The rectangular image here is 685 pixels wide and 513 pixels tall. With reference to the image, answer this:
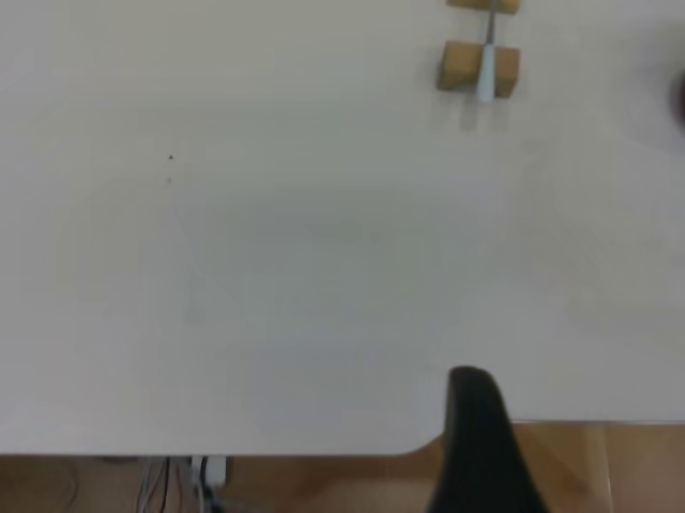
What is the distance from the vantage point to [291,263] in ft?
1.658

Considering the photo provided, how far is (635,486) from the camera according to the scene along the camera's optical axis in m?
1.133

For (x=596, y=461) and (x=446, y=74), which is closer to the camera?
(x=446, y=74)

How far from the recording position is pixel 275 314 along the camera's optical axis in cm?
49.2

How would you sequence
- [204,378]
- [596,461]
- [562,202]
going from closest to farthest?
[204,378], [562,202], [596,461]

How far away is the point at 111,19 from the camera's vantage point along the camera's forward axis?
0.578 metres

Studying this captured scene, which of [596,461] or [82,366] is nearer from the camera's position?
[82,366]

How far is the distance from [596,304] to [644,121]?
16.9 centimetres

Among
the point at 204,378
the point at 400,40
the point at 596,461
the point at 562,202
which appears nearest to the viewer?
the point at 204,378

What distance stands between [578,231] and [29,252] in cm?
42.4

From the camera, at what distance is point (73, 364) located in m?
0.478

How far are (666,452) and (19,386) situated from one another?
107.3 centimetres

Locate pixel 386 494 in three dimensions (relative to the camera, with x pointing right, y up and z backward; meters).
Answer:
(0.063, -0.392, -1.119)

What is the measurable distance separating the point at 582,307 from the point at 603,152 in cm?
13.6

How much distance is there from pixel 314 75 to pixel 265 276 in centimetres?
18.5

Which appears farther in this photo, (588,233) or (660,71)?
(660,71)

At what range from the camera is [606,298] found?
0.500 meters

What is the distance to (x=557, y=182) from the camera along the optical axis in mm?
531

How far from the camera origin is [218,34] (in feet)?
1.884

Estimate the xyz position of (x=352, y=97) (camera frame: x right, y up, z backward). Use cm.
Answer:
(0.2, 14.1, -55.5)

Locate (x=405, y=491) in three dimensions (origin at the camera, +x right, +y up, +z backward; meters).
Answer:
(0.094, -0.386, -1.120)

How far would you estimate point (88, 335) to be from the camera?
485 millimetres

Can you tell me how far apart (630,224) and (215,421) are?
0.351m
